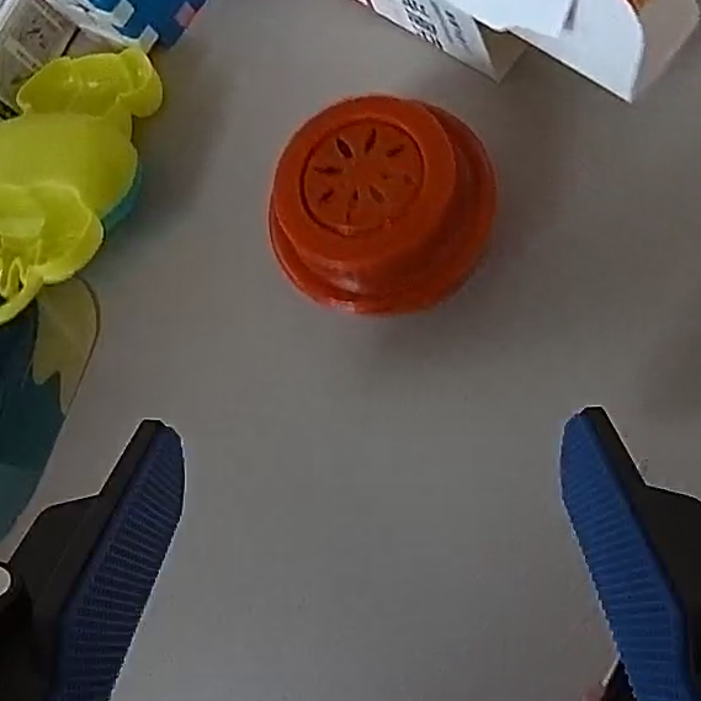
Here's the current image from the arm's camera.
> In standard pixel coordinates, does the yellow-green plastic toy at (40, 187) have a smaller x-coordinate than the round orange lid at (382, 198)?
yes
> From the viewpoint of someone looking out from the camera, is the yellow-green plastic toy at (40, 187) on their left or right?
left
